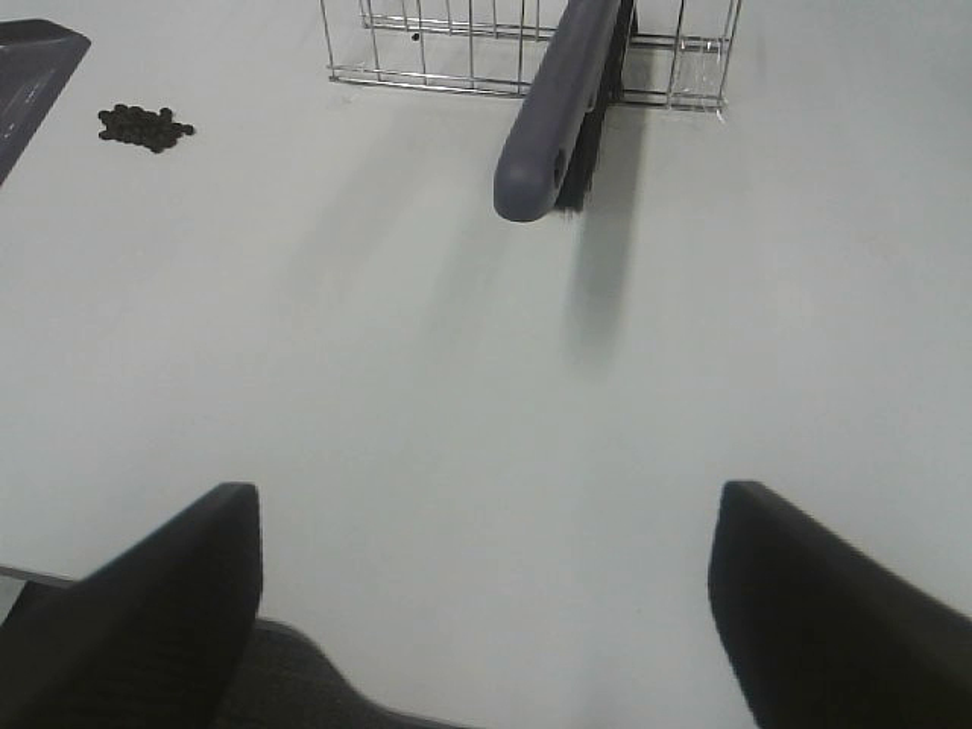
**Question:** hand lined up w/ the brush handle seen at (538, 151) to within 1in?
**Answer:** No.

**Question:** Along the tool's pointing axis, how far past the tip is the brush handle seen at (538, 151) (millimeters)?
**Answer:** 229mm.

